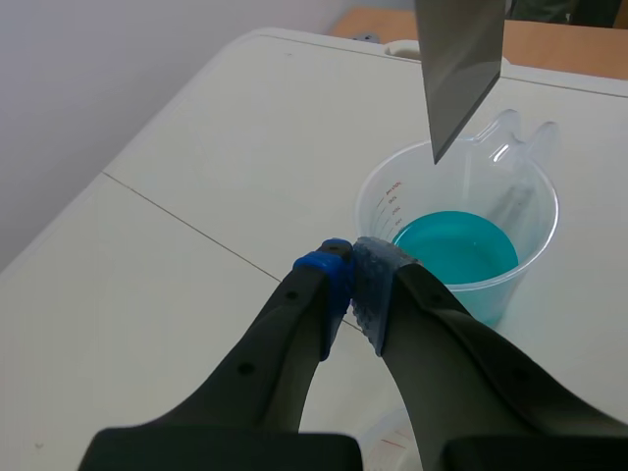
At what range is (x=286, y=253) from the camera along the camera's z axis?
1.010ft

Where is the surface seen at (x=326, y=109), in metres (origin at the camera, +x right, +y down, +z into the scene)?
(0.009, -0.132, 0.380)

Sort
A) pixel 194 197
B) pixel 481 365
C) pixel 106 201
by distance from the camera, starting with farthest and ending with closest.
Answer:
pixel 106 201 > pixel 194 197 > pixel 481 365

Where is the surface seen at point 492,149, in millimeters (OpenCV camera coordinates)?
(99, -53, 217)

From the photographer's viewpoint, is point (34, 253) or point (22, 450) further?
point (34, 253)

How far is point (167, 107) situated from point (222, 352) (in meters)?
0.334

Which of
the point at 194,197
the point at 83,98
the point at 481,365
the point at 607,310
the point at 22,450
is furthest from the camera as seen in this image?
the point at 83,98

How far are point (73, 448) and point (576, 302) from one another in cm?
35.1

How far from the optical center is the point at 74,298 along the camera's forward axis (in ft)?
1.151

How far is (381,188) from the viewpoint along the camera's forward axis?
0.231 meters

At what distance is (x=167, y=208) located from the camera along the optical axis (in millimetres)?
376

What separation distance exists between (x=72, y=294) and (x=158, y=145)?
7.20 inches

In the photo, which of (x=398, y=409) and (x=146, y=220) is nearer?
(x=398, y=409)

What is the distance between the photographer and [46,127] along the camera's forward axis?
1.637 feet

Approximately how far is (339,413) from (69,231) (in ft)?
1.125

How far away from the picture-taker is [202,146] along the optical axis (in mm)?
408

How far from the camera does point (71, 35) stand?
48.6cm

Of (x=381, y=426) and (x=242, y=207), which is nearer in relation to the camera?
(x=381, y=426)

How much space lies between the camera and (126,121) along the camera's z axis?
0.577m

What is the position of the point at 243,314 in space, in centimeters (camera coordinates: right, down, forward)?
(-5.5, 5.4, 29.1)

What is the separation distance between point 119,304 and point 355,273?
287mm

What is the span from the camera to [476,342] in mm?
68

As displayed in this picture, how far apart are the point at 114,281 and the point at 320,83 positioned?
0.920 ft
